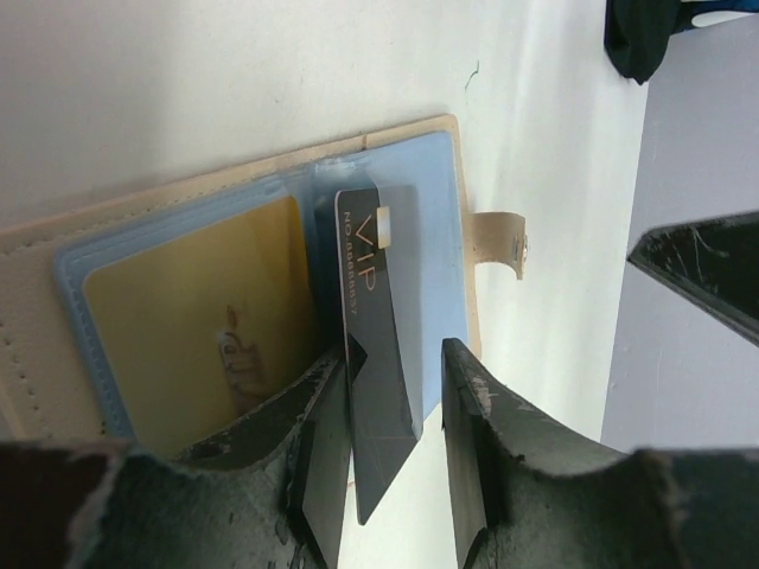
Prompt: Which direction, right or left, gets the dark credit card over to the card holder @ (5, 293)?
Response: left

Prompt: From where the camera sits, is the card holder @ (5, 293) farther or closer than the dark credit card?
Response: closer

Prompt: If someone slid the card holder @ (5, 293) over to the dark credit card, would it travel up or down in the frame?
Response: down

